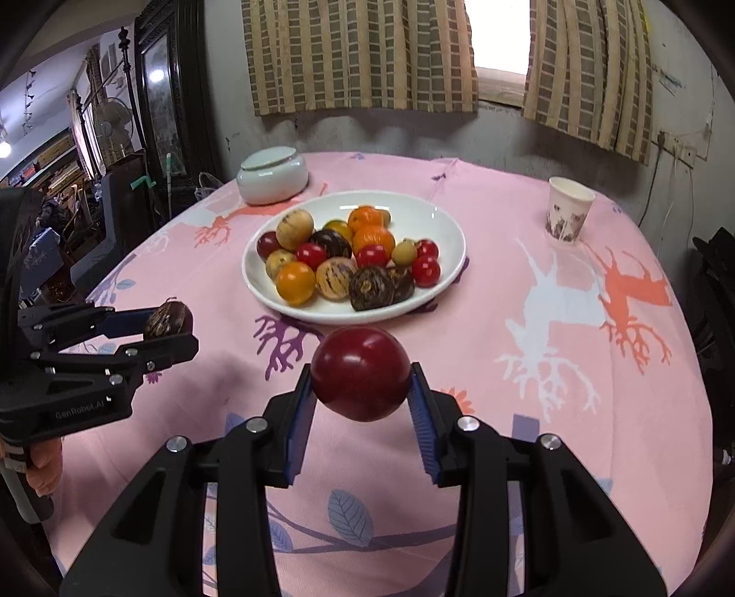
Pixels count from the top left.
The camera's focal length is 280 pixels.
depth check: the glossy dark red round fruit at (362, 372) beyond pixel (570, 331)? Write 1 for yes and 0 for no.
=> 0
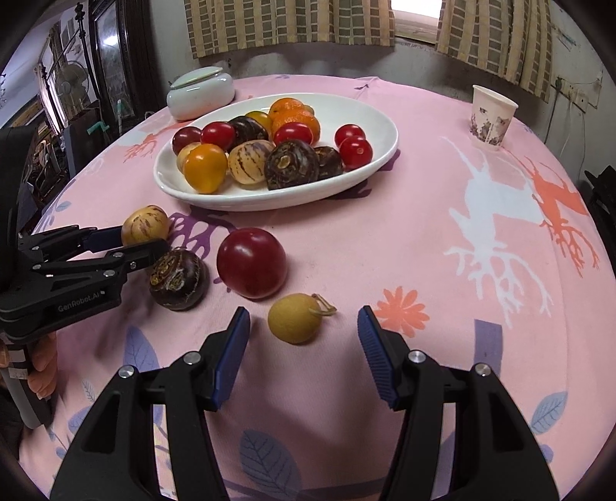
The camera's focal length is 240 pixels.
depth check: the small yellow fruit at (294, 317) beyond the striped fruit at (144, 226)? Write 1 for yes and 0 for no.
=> 0
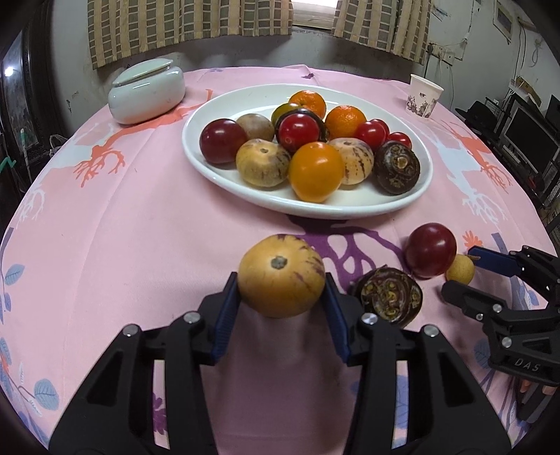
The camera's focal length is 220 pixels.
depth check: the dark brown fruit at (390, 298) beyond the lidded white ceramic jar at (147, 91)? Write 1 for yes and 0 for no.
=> 0
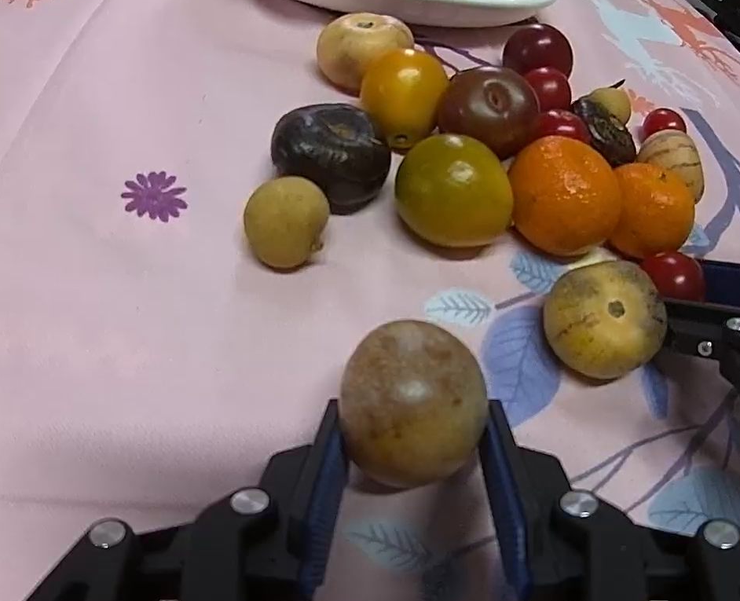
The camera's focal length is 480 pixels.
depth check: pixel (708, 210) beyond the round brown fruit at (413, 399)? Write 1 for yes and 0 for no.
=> 1
